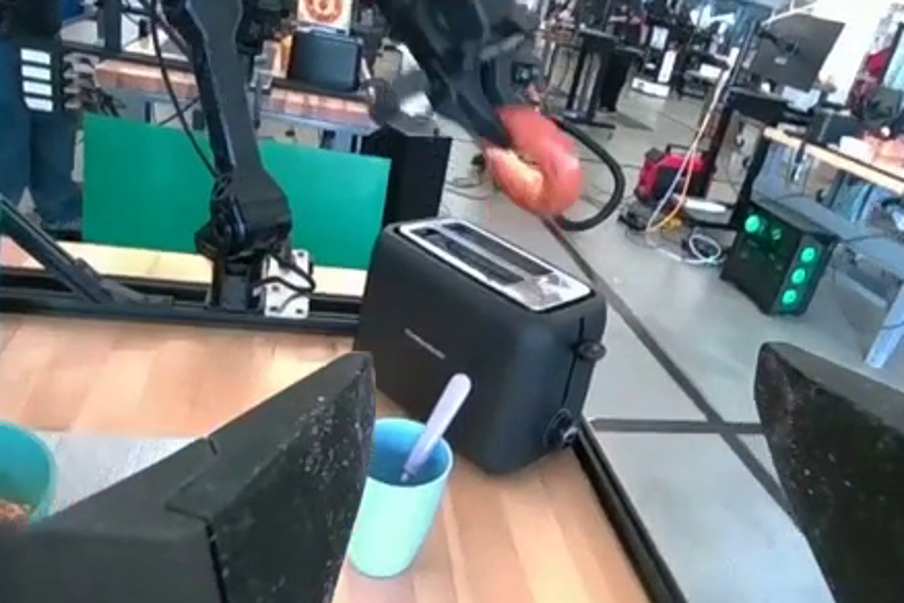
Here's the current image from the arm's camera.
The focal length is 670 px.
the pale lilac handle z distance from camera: 52cm
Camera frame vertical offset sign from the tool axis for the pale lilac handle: down
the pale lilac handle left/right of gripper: left
